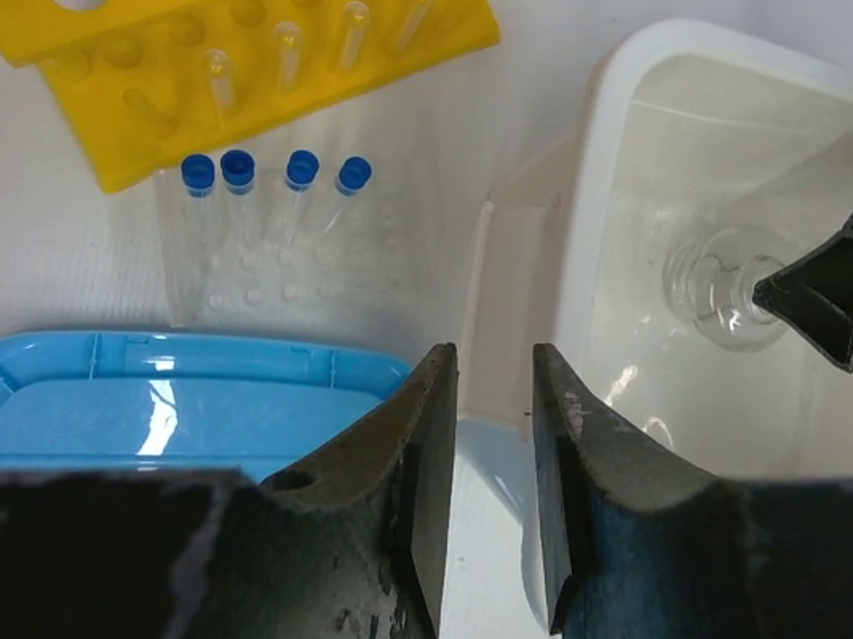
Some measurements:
1. If the end effector travels 49 mm straight along where it's pointed, does it stop short of the blue ribbed lid at (198,166)?
Yes.
2. From the tips of the fingers, how far forward along the approach axis is the yellow rack at (285,47) in millimeters? Answer in a sentence.
Moving straight along its axis, the tool tip reaches the level of the yellow rack at (285,47) after 167 mm.
3. The blue ribbed lid at (198,166) sits on which side of the fingers, left or right? Answer in a sentence.
In this image, the blue ribbed lid at (198,166) sits on the gripper's left.
4. Which way should I jog the tool to line it up with the yellow rack at (285,47), left or right? Answer in a sentence.
To bring the tool in line with the yellow rack at (285,47), nudge it left.
